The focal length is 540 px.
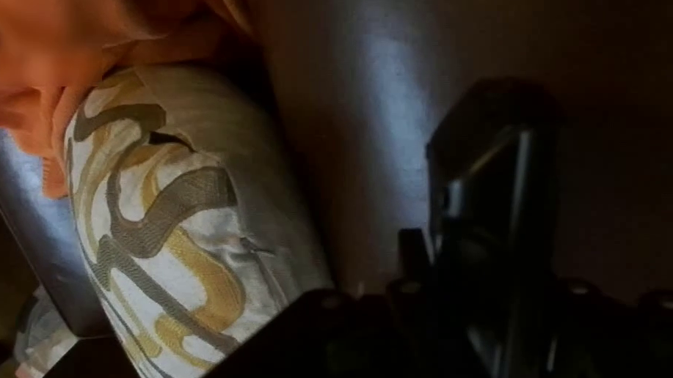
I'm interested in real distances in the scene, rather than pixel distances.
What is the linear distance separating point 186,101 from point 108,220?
107 millimetres

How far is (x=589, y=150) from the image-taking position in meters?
0.201

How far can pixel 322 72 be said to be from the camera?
260mm

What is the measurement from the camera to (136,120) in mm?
403

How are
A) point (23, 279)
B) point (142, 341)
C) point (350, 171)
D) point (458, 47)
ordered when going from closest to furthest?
point (458, 47), point (350, 171), point (142, 341), point (23, 279)

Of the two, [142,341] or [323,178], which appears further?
[142,341]

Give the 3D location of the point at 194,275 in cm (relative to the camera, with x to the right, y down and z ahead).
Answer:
(-7.5, 4.6, 28.9)

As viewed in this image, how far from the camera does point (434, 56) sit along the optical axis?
216 mm

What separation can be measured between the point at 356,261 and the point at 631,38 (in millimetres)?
180

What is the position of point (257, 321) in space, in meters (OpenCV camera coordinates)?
(-0.046, 0.077, 0.314)

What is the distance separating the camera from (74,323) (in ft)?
2.884

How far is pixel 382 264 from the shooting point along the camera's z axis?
0.948 ft

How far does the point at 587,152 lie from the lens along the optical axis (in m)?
0.202

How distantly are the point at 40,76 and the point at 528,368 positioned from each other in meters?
0.538

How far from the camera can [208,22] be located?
49.9 cm

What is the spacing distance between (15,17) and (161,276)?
245 millimetres

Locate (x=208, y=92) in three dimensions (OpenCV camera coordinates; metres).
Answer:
(-0.099, -0.075, 0.428)

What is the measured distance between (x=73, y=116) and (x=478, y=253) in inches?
19.09

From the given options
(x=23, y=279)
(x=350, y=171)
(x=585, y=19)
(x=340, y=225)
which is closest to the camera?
(x=585, y=19)

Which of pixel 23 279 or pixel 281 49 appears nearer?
pixel 281 49

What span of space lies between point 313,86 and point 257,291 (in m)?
0.115

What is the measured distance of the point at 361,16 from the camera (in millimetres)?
229
